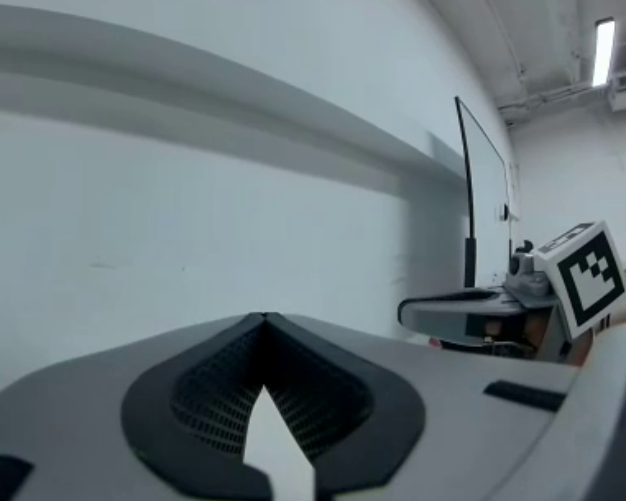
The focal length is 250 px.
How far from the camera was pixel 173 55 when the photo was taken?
332 mm

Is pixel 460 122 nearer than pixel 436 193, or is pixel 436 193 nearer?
pixel 460 122

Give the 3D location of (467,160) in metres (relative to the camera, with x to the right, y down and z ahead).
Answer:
(0.640, -0.329, 0.914)

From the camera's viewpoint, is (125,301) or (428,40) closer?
(125,301)

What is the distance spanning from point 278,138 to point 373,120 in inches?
12.26

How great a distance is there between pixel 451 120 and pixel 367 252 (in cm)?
101.9

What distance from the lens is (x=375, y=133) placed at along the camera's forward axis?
776 millimetres

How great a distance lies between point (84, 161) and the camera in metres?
0.340

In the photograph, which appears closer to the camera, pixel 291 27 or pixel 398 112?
pixel 291 27

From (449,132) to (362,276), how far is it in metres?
0.979

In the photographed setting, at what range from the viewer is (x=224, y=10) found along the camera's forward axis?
0.346 m

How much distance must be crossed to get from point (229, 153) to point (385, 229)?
733 millimetres

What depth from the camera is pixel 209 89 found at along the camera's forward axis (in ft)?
1.556

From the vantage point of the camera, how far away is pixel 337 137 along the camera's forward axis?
81.2 centimetres

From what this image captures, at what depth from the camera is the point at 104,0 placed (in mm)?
187

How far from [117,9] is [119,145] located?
27.7 centimetres

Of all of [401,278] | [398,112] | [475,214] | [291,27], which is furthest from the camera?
[401,278]

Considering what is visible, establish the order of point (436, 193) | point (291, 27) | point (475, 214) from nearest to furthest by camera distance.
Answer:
point (291, 27)
point (475, 214)
point (436, 193)

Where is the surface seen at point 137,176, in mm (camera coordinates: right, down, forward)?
(-368, -142, 420)

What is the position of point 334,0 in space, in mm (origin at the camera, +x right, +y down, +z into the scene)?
(123, -839, 592)

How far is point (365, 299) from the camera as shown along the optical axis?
990 mm

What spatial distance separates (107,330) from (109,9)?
637mm

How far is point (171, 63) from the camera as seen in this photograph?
0.355 m
